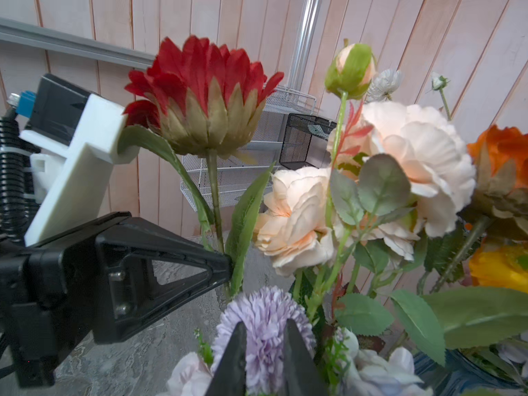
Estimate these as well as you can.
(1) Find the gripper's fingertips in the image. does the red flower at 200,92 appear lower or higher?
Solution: Higher.
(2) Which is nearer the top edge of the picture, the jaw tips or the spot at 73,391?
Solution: The jaw tips.
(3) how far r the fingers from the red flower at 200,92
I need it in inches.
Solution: 4.7 inches.
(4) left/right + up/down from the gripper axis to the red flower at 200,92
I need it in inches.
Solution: Left: 1.7 inches / up: 3.2 inches.
